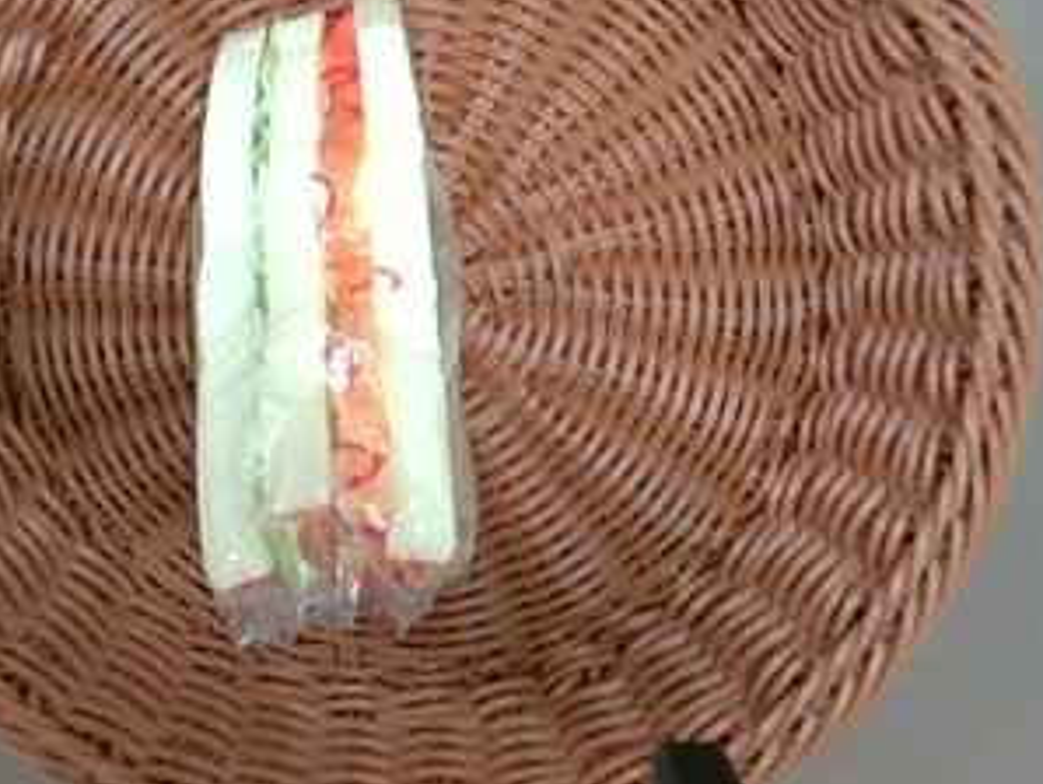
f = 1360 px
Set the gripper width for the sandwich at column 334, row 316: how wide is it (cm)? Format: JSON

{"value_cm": 5.1}

